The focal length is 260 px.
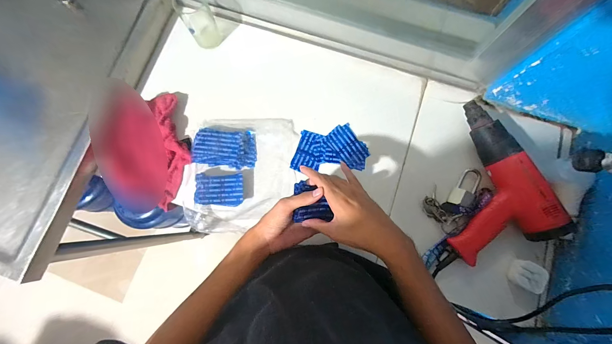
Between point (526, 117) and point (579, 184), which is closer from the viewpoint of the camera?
point (579, 184)

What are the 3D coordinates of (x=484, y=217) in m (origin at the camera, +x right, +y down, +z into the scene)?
(0.320, 0.082, 0.474)

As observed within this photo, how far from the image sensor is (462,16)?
55.7cm

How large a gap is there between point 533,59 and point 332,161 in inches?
14.40

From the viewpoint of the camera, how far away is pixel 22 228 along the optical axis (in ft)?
1.537

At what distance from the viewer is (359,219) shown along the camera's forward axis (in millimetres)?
333

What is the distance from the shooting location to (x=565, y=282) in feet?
1.493

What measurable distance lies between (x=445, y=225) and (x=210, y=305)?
418mm

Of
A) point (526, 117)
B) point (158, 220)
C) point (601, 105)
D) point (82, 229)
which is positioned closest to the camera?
point (601, 105)

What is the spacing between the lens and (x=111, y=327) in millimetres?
1236

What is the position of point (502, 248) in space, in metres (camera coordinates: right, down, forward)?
(0.364, 0.141, 0.490)

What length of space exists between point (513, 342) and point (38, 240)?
0.860 metres

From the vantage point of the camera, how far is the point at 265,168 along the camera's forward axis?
0.527m

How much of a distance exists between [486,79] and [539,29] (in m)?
0.128

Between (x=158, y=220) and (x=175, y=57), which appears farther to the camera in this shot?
(x=158, y=220)

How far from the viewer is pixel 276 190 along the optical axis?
51.2cm

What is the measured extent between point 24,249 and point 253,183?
0.404 metres

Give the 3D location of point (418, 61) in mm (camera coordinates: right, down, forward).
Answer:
(230, -226, 543)

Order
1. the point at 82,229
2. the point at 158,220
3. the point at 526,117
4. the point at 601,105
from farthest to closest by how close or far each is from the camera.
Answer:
the point at 158,220, the point at 82,229, the point at 526,117, the point at 601,105

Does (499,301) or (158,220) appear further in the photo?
(158,220)

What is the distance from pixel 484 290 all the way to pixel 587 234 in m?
0.190

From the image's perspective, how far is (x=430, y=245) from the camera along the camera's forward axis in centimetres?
48.9

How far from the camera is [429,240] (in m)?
0.493
